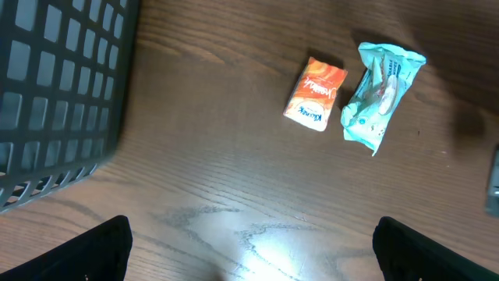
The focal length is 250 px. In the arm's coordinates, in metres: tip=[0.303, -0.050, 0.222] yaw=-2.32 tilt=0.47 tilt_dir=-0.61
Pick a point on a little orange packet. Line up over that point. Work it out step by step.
Little orange packet: pixel (309, 108)
Spot straight below the gripper: (263, 168)
Error right in the image ~ 0.051 m
Error up in the image ~ 0.072 m
Image right, in the arm's axes = (cos(yaw), sin(yaw)) = (cos(-2.32), sin(-2.32)) = (-0.681, -0.732)
Image up, in the arm's axes = (-sin(yaw), cos(yaw)) = (0.732, -0.681)
Move = error right * image right + error up * image up = 0.051 * (-0.681, -0.732) + 0.072 * (0.732, -0.681) = (0.018, -0.086) m
Goal = tip + move = (0.303, -0.050) + (0.018, -0.086) = (0.321, -0.136) m
Distance to move = sqrt(0.018**2 + (-0.086)**2) = 0.088 m
Already lined up (within 0.02 m)? 0.088 >= 0.02, so no
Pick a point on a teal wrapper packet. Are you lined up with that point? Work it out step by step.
Teal wrapper packet: pixel (392, 63)
Spot straight below the gripper: (263, 168)
Error right in the image ~ 0.139 m
Error up in the image ~ 0.120 m
Image right, in the arm's axes = (cos(yaw), sin(yaw)) = (cos(-2.32), sin(-2.32)) = (-0.681, -0.732)
Image up, in the arm's axes = (-sin(yaw), cos(yaw)) = (0.732, -0.681)
Move = error right * image right + error up * image up = 0.139 * (-0.681, -0.732) + 0.120 * (0.732, -0.681) = (-0.007, -0.183) m
Goal = tip + move = (0.303, -0.050) + (-0.007, -0.183) = (0.296, -0.233) m
Distance to move = sqrt((-0.007)**2 + (-0.183)**2) = 0.183 m
Lined up (within 0.02 m)? 0.183 >= 0.02, so no
